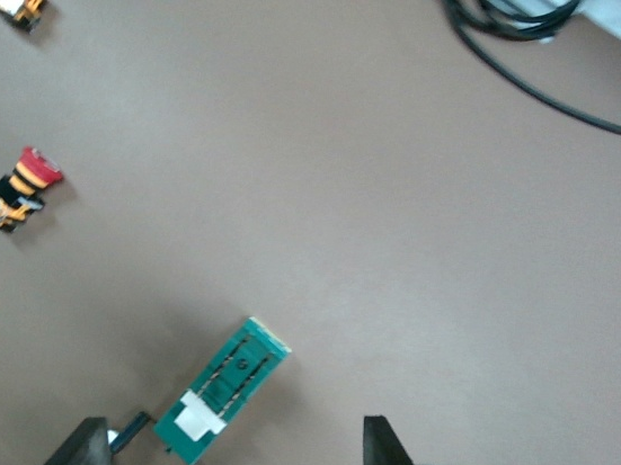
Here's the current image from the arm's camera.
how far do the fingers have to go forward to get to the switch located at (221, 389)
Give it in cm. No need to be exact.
around 17cm

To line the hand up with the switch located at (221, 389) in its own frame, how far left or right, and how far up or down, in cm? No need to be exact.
left by 2cm and down by 5cm

